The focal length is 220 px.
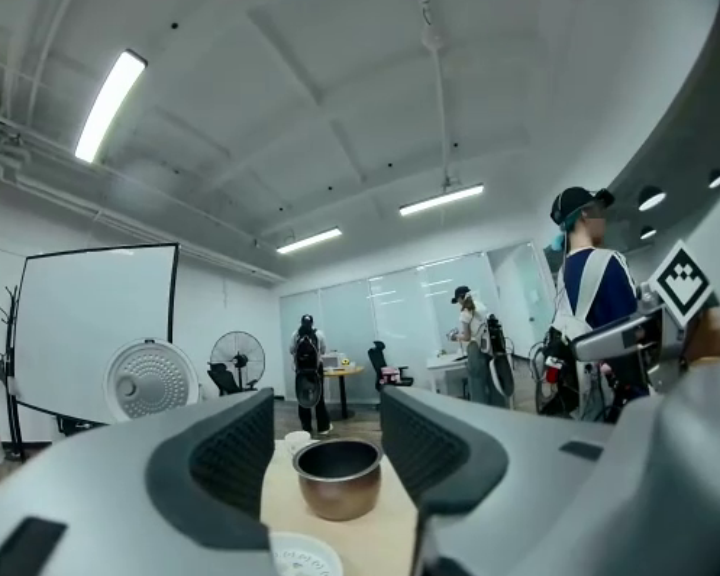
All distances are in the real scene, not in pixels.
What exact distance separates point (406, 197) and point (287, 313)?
11.328ft

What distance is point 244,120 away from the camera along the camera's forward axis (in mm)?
2017

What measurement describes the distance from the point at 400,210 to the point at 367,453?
296.7cm

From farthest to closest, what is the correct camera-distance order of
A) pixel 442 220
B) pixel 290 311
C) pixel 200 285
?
pixel 290 311 → pixel 442 220 → pixel 200 285

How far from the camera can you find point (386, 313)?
4.036 m

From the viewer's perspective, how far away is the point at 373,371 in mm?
3846

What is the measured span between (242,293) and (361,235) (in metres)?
2.753

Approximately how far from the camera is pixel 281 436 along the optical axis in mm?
2378

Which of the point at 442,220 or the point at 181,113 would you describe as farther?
the point at 442,220

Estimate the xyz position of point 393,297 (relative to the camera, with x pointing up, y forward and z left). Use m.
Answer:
(-0.176, 4.065, -0.619)

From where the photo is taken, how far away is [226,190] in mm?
3027

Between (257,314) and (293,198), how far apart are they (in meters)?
2.489

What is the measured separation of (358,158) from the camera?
120.47 inches

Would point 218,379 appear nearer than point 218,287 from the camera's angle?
Yes

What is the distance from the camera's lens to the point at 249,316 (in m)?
4.049

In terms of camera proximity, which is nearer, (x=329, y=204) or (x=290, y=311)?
(x=329, y=204)

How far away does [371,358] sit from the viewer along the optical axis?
139.06 inches

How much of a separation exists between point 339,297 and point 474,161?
3.449 m

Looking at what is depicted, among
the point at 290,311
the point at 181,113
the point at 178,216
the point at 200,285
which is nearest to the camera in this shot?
the point at 181,113

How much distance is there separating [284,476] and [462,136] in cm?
412.3

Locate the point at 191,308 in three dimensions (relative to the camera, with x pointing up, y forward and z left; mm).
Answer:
(-362, 2903, 2699)

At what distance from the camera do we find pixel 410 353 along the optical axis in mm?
3732

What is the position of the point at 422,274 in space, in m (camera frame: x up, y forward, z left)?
(0.248, 3.990, -1.144)
